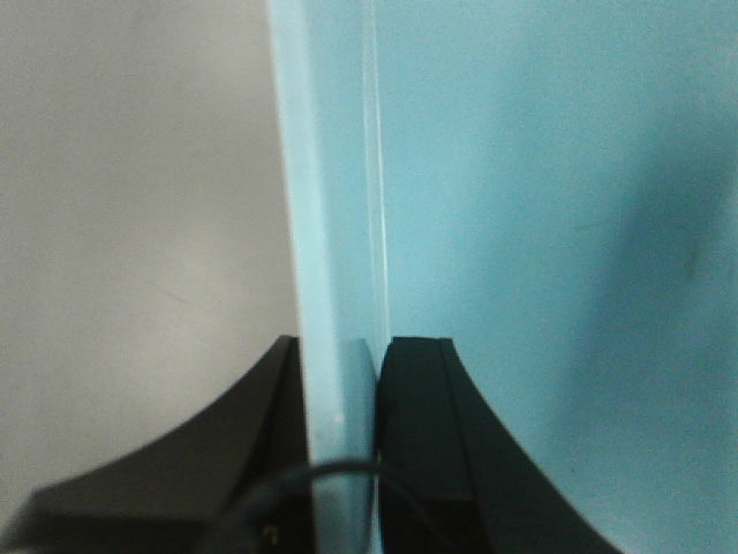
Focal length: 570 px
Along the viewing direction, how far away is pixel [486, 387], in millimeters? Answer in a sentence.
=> The estimated depth of pixel [486, 387] from the camera is 229 millimeters.
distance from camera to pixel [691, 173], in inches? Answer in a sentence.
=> Pixel [691, 173] appears at a camera distance of 7.9 inches.
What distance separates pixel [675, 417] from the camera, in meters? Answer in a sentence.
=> The depth of pixel [675, 417] is 0.196 meters.
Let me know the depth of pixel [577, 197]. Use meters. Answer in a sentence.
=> Pixel [577, 197] appears at a camera distance of 0.208 meters.
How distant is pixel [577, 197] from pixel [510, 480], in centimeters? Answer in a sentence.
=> Measured point to point, pixel [510, 480] and pixel [577, 197] are 15.7 centimeters apart.
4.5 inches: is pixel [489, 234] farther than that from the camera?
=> Yes.
